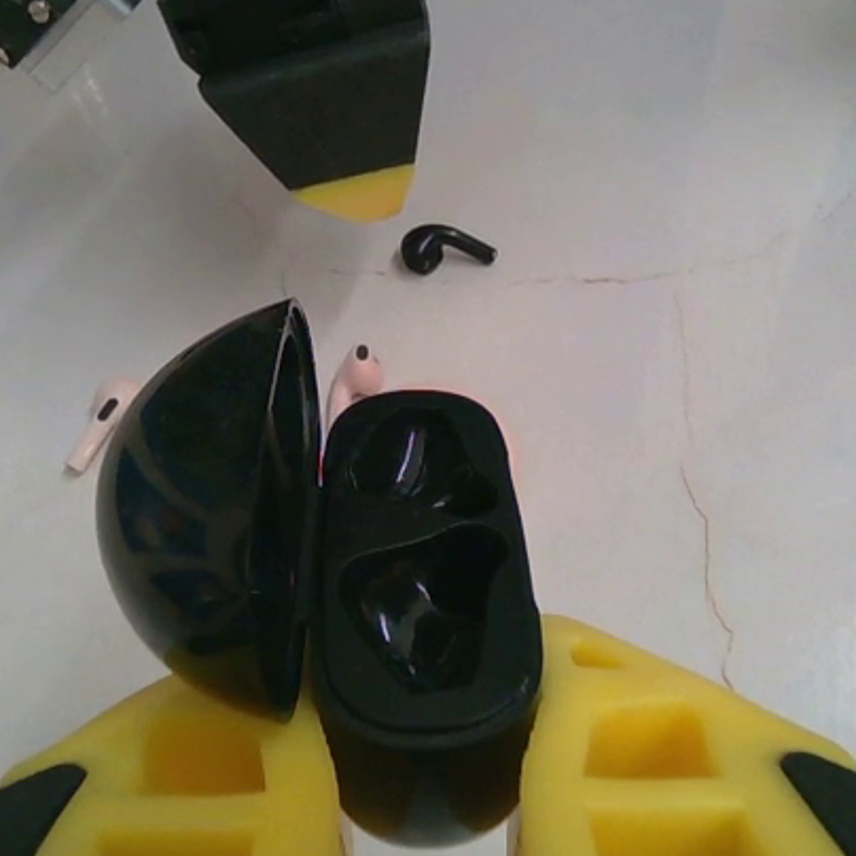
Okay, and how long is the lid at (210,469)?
Roughly 3.2cm.
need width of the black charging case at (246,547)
Roughly 4.4cm.
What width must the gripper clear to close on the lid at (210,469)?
Roughly 2.0cm.
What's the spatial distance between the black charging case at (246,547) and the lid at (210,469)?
Roughly 0.8cm.
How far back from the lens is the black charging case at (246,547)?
Roughly 6.4cm.
